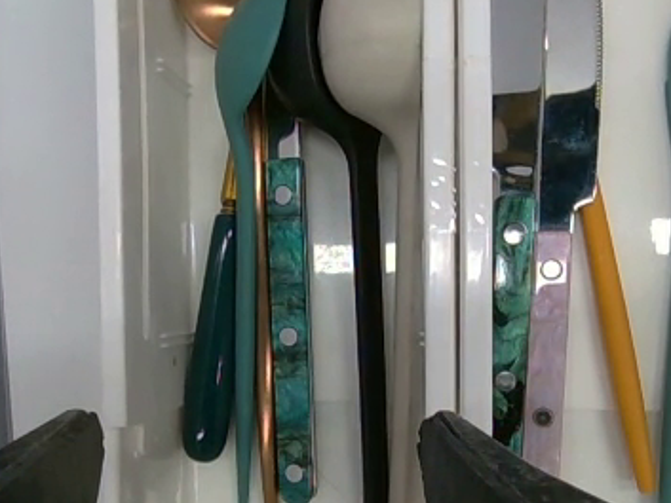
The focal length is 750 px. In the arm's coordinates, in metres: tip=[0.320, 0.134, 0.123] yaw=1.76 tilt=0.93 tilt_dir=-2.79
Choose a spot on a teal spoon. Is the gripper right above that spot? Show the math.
Teal spoon: at (251, 33)
Spot straight below the gripper: (336, 391)
Error right in the picture ≈ -0.016 m
Error up in the picture ≈ 0.106 m
Picture right, in the arm's axes = (cos(yaw), sin(yaw)) = (cos(1.76), sin(1.76)) = (-0.188, 0.982)
Picture up, in the arm's axes = (-sin(yaw), cos(yaw)) = (-0.982, -0.188)
Move = error right × picture right + error up × picture up = -0.016 × (-0.188, 0.982) + 0.106 × (-0.982, -0.188) = (-0.101, -0.036) m
Target = tip + move = (0.320, 0.134) + (-0.101, -0.036) = (0.219, 0.098) m
Length of the move = √((-0.101)² + (-0.036)²) = 0.107 m
Lined up (within 0.02 m)? 0.107 ≥ 0.02, so no
